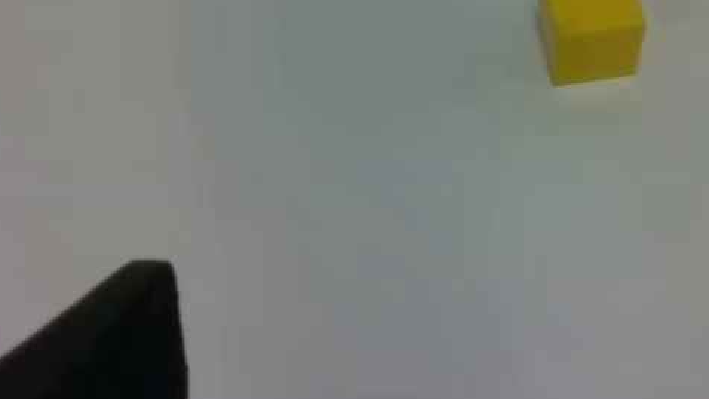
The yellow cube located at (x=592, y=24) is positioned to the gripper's right.
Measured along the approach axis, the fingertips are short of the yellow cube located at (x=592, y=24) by 266 mm.
